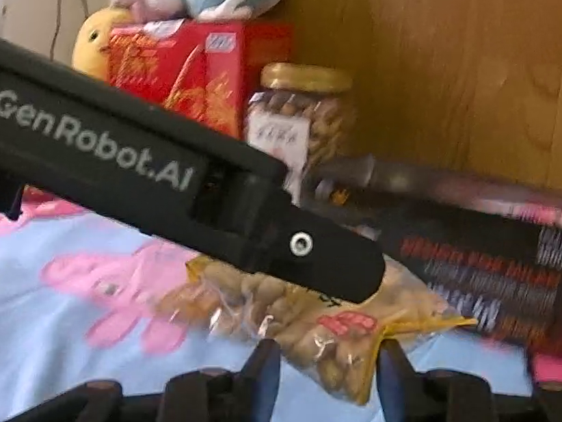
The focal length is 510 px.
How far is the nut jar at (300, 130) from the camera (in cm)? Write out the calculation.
Real size: about 9.9 cm
Edges: (246, 112), (343, 145)
Apparent size = sqrt((343 - 246)^2 + (145 - 112)^2) = 102 px
Distance from the camera = focal length * real size / apparent size = 510 * 9.9 / 102 = 49.5 cm
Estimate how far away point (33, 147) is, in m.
0.088
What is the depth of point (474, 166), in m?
0.529
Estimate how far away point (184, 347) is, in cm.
27.4
